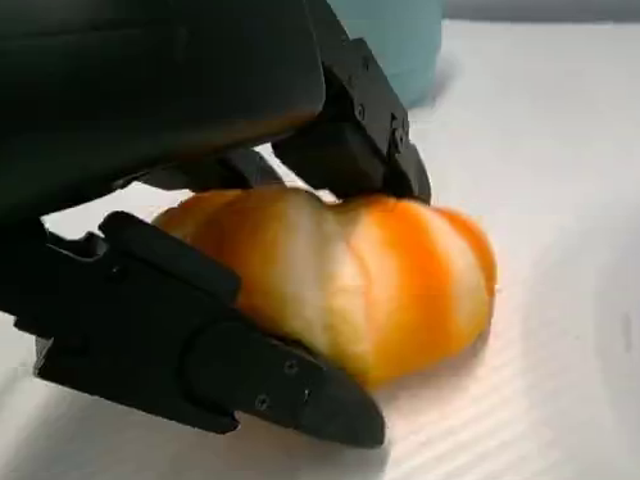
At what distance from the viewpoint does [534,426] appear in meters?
0.135

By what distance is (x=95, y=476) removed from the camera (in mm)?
144

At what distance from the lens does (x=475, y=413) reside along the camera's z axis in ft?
0.461

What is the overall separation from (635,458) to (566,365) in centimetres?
3.0

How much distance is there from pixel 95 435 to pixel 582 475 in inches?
5.45

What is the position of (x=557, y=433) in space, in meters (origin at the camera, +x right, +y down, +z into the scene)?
(0.064, 0.052, 0.132)

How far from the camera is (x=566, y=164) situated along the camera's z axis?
223 millimetres

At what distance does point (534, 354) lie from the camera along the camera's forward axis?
0.152m

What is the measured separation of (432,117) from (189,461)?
0.208 meters

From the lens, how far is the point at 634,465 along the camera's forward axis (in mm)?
123

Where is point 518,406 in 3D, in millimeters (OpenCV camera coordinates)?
(56, 47, 140)

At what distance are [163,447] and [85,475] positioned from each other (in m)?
0.023

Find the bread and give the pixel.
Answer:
(352, 275)

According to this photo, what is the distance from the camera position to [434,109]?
0.917 feet

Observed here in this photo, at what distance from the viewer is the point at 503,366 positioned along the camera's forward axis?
0.151 m
